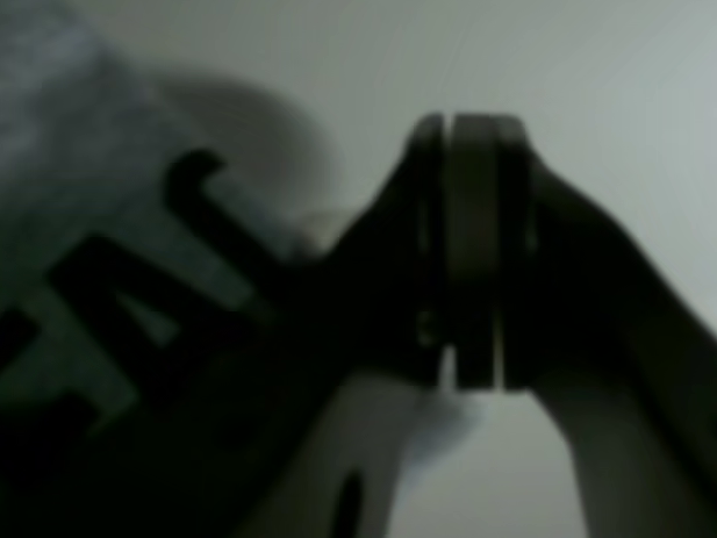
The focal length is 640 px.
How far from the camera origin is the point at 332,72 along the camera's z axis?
12.4 centimetres

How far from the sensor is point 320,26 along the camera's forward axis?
124mm

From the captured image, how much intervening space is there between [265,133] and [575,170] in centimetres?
6.1

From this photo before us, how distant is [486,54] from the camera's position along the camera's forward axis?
120 millimetres

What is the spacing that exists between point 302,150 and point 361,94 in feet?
0.052

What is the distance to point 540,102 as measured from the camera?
0.390ft

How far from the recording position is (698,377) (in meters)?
0.057

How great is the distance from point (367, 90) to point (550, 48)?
0.037m

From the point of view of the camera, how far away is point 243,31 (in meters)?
0.126

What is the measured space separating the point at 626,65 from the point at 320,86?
0.199ft

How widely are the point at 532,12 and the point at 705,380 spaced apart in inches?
3.45

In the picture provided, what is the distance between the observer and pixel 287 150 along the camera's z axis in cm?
12.8

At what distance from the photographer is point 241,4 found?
126 millimetres

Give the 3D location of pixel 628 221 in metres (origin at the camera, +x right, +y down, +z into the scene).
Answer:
(0.052, -0.009, 0.117)

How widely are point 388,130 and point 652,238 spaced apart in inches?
2.20

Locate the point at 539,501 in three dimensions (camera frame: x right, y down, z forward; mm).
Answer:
(35, 44, 121)

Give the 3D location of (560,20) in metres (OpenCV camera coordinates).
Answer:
(0.040, -0.049, 0.118)

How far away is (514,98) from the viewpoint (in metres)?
0.119
